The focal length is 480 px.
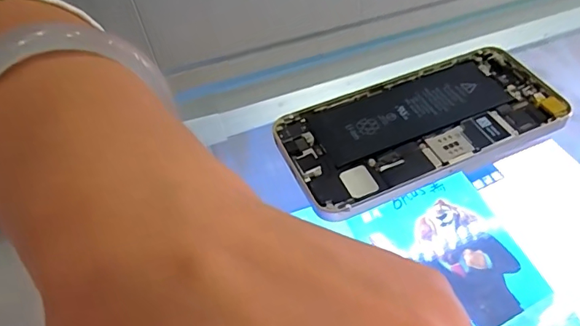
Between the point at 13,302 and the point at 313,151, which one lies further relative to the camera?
the point at 13,302

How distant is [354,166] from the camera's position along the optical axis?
193 millimetres

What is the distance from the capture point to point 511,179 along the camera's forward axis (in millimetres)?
367

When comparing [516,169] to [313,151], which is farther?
[516,169]

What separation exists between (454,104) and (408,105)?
21mm

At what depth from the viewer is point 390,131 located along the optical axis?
203 millimetres

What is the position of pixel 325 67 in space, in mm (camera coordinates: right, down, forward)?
(19, -49, 248)

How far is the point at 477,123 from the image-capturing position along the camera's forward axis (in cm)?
20.2

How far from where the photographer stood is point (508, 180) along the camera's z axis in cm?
36.6

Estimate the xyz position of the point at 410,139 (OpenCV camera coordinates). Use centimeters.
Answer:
(5.1, -1.0, 19.9)

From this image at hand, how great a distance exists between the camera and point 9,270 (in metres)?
1.287

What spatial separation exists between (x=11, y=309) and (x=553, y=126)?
1414mm

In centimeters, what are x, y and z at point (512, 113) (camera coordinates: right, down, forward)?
(9.9, -2.2, 20.4)

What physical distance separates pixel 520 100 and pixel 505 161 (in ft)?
0.582

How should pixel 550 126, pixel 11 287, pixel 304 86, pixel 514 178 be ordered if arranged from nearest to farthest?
pixel 550 126 < pixel 304 86 < pixel 514 178 < pixel 11 287

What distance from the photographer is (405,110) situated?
8.30 inches

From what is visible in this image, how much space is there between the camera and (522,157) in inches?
14.82

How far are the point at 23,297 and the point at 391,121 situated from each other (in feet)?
4.424

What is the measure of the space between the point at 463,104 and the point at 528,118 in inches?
1.12

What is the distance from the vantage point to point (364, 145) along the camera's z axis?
19.9 cm

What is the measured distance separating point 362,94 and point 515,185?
21.1 cm

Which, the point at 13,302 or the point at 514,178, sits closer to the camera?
the point at 514,178

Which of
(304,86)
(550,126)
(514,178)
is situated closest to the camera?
(550,126)
